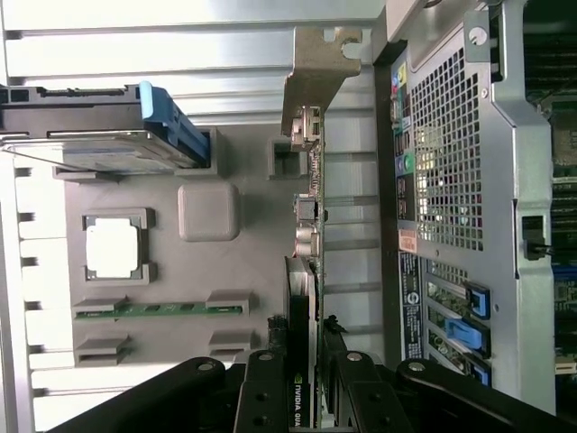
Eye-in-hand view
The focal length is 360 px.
Q: Along the viewing direction, how far away is the spot at column 34, row 362?
A: 13 in
Q: Can you see whether the spot at column 29, row 80 or the spot at column 169, row 382 is farther from the camera?
A: the spot at column 29, row 80
Q: Is the camera more than 20 in away from the spot at column 182, row 257?
A: no
Q: What's the z-distance of the spot at column 351, row 308 from the camera?
A: 13 in
Q: For this image, determine the depth of the spot at column 557, row 41.
A: 12 in
Q: How far into the scene is the spot at column 66, row 213, counting from the camera?
A: 12 in
Q: I want to know how far the spot at column 66, row 213 is from the spot at column 557, row 41.
A: 18 in
